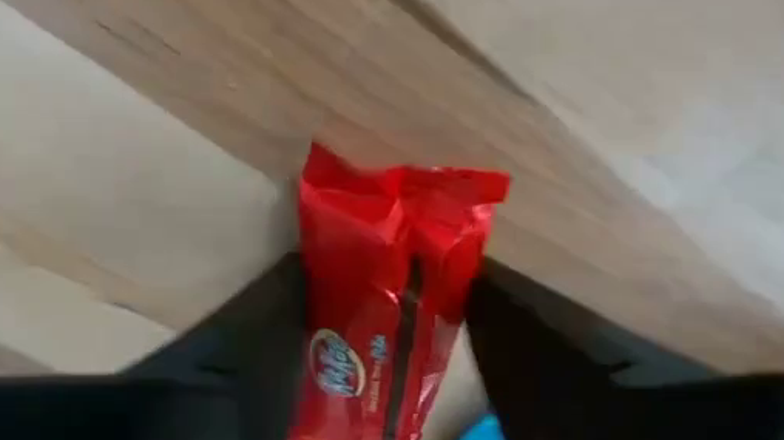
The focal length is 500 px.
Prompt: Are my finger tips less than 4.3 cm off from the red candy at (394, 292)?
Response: Yes.

